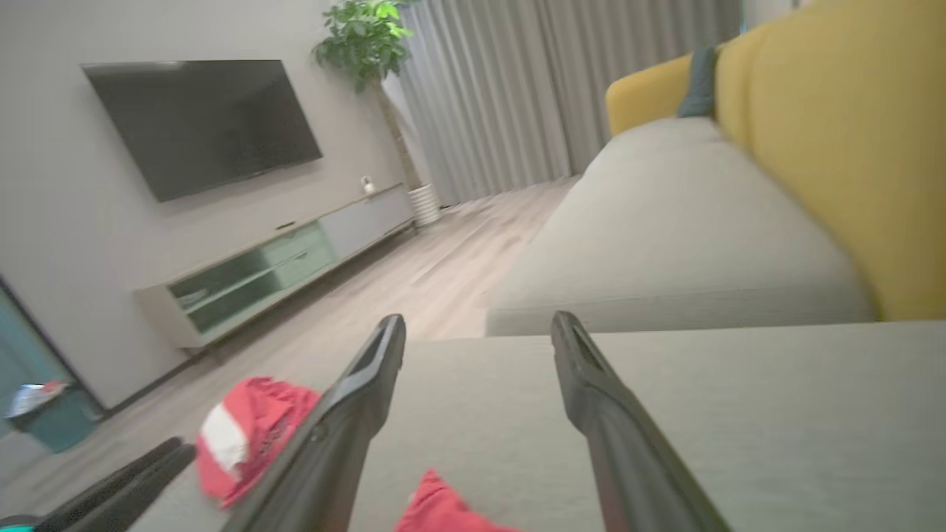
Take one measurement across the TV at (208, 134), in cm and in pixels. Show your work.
Real span ≈ 75.0 cm
Edges: (188, 61), (222, 184)
Apparent span = sqrt((222 - 188)^2 + (184 - 61)^2) = 128 px
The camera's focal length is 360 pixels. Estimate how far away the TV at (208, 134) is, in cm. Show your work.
Distance = focal length * real span / apparent span = 360 * 75.0 / 128 = 210.9 cm
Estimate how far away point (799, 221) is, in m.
0.58
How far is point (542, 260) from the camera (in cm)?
74.1
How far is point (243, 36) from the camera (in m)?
2.46
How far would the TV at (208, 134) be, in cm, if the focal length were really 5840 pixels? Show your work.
Distance = focal length * real span / apparent span = 5840 * 75.0 / 128 = 3421.9 cm
